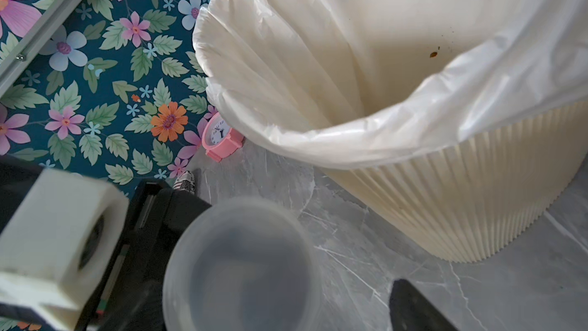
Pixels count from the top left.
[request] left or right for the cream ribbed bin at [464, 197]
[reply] right
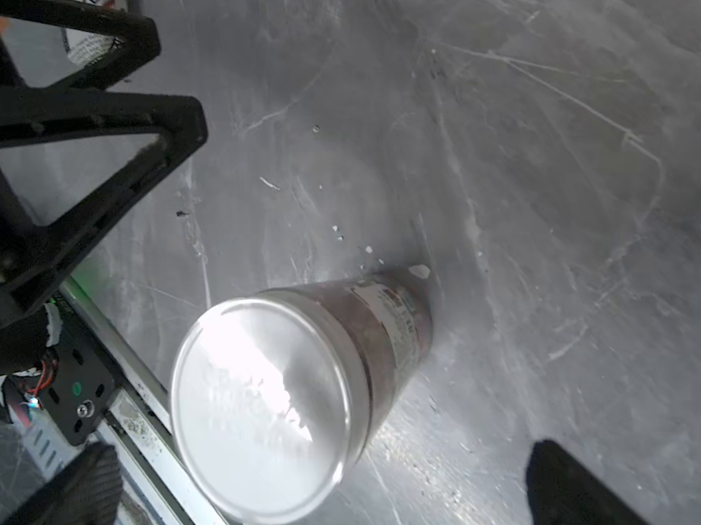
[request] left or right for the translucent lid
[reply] left
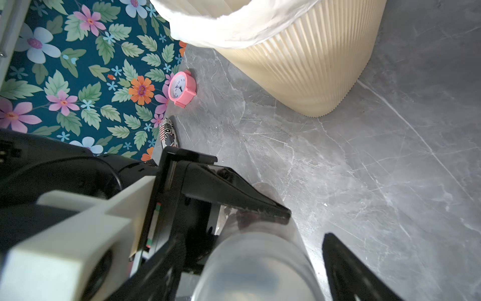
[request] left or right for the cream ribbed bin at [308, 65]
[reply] right
